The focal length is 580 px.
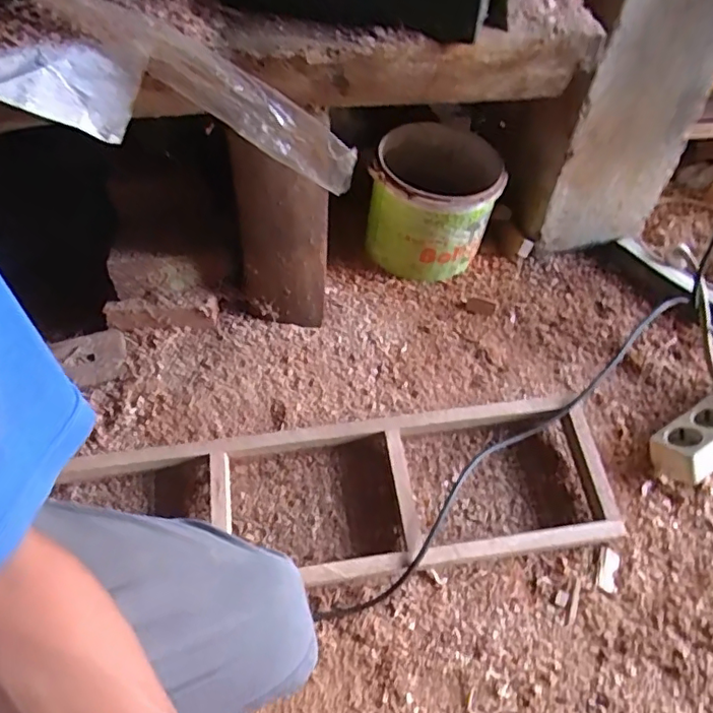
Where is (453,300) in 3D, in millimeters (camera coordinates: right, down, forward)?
(139, -81, 835)

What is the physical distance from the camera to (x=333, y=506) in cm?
64.0

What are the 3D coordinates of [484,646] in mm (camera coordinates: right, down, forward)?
(127, 287, 577)

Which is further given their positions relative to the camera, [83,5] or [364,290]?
[364,290]

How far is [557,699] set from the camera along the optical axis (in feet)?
1.823

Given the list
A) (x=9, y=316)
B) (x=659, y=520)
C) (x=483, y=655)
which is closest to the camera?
(x=9, y=316)

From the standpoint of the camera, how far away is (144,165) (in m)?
0.649

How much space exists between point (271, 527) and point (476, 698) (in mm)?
259

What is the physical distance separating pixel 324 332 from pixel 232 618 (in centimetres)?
40.1

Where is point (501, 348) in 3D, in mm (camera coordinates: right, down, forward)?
(192, -10, 774)

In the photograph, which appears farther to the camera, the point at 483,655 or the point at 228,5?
the point at 483,655

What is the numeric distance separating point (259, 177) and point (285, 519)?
359 mm

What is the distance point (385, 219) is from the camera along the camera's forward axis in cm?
80.9

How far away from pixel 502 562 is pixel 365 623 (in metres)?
0.157

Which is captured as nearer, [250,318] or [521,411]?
[521,411]

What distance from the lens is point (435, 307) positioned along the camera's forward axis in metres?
0.825

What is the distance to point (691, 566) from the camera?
63.2cm

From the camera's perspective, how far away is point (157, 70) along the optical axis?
457 mm

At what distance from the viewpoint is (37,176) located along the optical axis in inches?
27.95

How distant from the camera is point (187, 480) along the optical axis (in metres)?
0.651

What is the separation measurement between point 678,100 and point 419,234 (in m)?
0.383

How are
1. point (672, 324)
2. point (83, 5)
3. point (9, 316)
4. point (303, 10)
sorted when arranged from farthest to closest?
point (672, 324) > point (303, 10) > point (83, 5) > point (9, 316)

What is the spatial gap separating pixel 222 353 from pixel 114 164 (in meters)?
0.251
